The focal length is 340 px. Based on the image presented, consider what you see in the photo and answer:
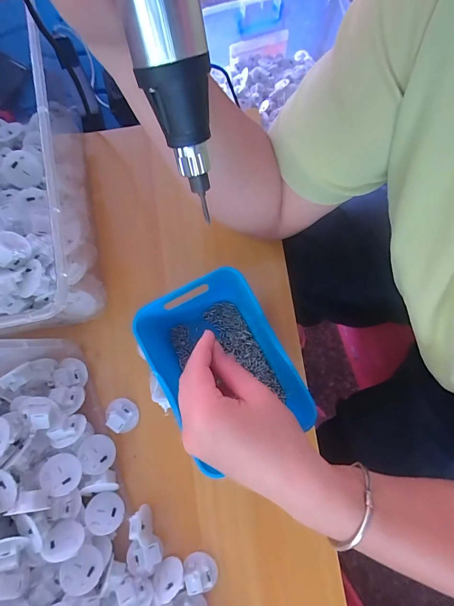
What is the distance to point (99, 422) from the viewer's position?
33.5 centimetres

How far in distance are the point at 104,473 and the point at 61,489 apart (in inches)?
1.39

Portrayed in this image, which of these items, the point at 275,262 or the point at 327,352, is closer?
the point at 275,262

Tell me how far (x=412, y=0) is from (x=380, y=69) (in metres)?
0.032

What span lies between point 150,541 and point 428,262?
331 millimetres

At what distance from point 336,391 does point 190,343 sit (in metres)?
0.593

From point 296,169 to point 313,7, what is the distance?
37.43 inches

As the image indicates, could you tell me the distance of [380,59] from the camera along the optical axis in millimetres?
204

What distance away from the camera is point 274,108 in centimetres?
77.4

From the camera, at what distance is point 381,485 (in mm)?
240

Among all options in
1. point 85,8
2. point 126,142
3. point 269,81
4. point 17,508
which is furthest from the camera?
point 269,81

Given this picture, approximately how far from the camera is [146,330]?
0.300m

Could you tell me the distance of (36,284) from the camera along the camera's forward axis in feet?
0.936

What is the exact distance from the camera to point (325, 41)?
955 mm

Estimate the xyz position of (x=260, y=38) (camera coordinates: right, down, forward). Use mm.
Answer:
(88, -699, 904)

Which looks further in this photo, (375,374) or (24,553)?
(375,374)

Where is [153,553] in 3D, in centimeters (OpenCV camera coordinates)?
(-6.5, 22.4, 30.5)

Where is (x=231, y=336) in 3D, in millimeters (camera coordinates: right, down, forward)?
(5, 34, 346)

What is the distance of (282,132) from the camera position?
26.8 cm

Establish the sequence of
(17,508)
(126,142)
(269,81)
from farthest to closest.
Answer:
(269,81) → (126,142) → (17,508)

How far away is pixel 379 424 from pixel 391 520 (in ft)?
0.621

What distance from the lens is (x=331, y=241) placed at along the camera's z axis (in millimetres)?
426

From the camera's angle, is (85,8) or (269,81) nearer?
(85,8)
